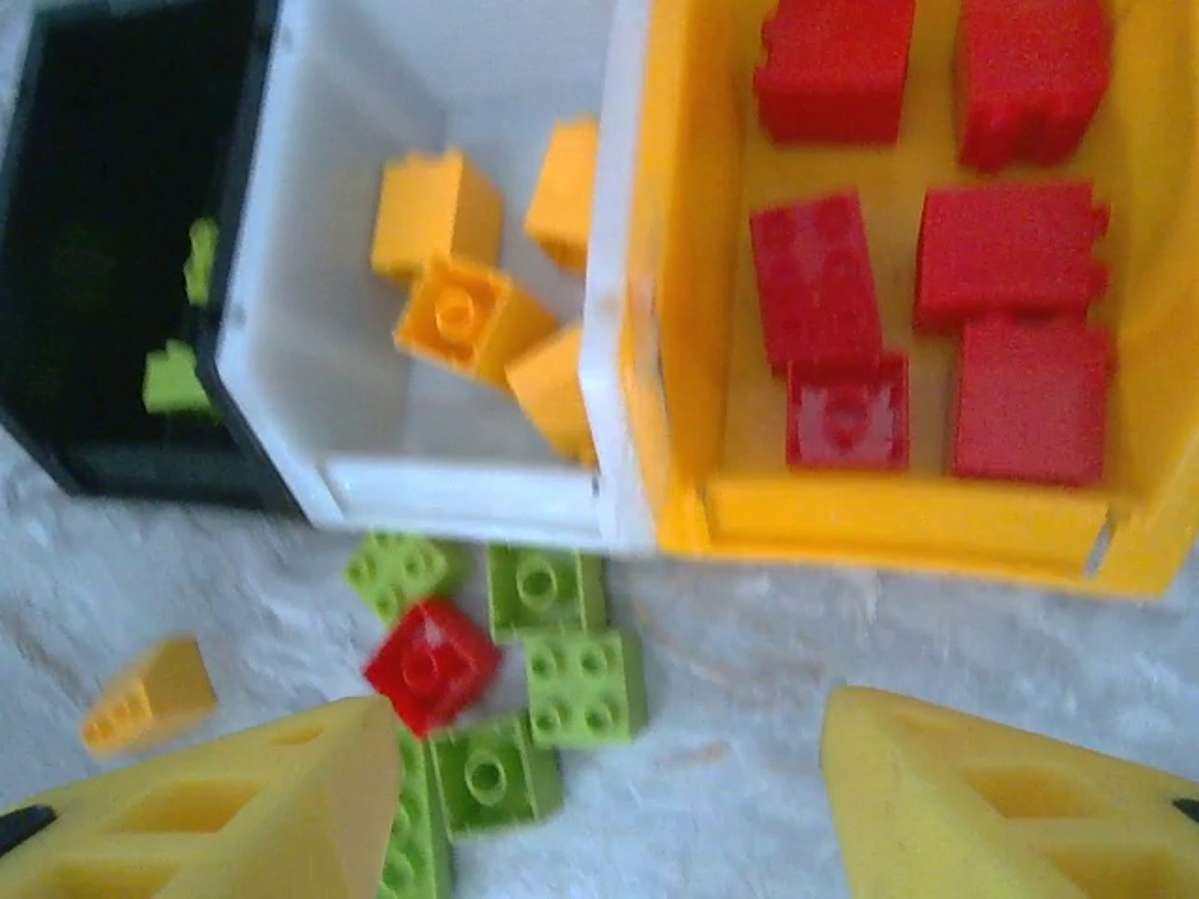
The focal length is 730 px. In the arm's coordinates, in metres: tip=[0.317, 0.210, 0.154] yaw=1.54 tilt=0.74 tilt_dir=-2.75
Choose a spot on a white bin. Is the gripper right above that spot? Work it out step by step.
White bin: pixel (469, 495)
Spot straight below the gripper: (771, 661)
Offset right in the picture ≈ -0.080 m
Offset up in the picture ≈ 0.050 m
Picture right, in the arm's axes = (cos(yaw), sin(yaw)) = (cos(1.54), sin(1.54)) = (0.031, 1.000)
Picture up, in the arm's axes = (-sin(yaw), cos(yaw)) = (-1.000, 0.031)
Move = offset right · picture right + offset up · picture up = -0.080 · (0.031, 1.000) + 0.050 · (-1.000, 0.031) = (-0.052, -0.078) m
New position = tip + move = (0.317, 0.210) + (-0.052, -0.078) = (0.265, 0.132) m
Length of the move = √((-0.052)² + (-0.078)²) = 0.094 m
Lined up (within 0.02 m)? 0.094 ≥ 0.02, so no
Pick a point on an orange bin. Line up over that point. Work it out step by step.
Orange bin: pixel (900, 515)
Spot straight below the gripper: (771, 661)
Offset right in the picture ≈ 0.039 m
Offset up in the picture ≈ 0.036 m
Picture right, in the arm's axes = (cos(yaw), sin(yaw)) = (cos(1.54), sin(1.54)) = (0.031, 1.000)
Picture up, in the arm's axes = (-sin(yaw), cos(yaw)) = (-1.000, 0.031)
Move = offset right · picture right + offset up · picture up = 0.039 · (0.031, 1.000) + 0.036 · (-1.000, 0.031) = (-0.035, 0.040) m
New position = tip + move = (0.317, 0.210) + (-0.035, 0.040) = (0.282, 0.250) m
Length of the move = √((-0.035)² + 0.040²) = 0.053 m
Lined up to begin with (within 0.02 m)? 0.053 ≥ 0.02, so no
